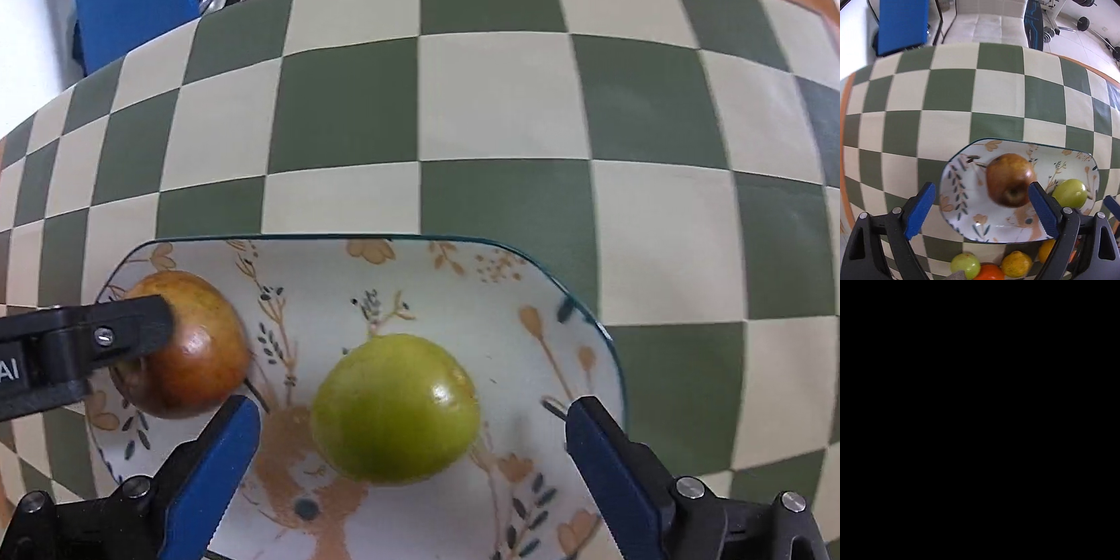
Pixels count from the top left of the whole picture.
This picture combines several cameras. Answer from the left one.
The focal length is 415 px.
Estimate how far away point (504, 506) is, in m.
0.154
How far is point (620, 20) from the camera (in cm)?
16.9
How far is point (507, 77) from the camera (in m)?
0.178
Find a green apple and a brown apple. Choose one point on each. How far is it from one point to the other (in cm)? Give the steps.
Green apple: pixel (393, 410), depth ≈ 12.2 cm
Brown apple: pixel (192, 359), depth ≈ 13.8 cm
Offset in the image plane ≈ 7.7 cm
Depth offset = 13.8 − 12.2 = 1.6 cm
Straight-line distance = √(offset in the image plane² + depth offset²) = √(7.7² + 1.6²) = 7.9 cm
